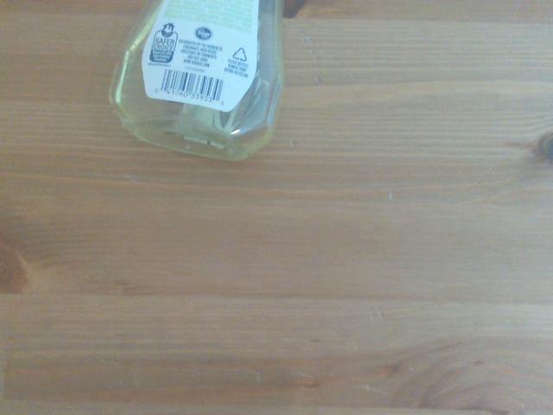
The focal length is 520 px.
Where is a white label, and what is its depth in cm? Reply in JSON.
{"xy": [200, 49], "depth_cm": 27.1}
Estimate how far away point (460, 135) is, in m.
0.307
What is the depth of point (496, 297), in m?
0.289
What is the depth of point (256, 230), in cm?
29.5
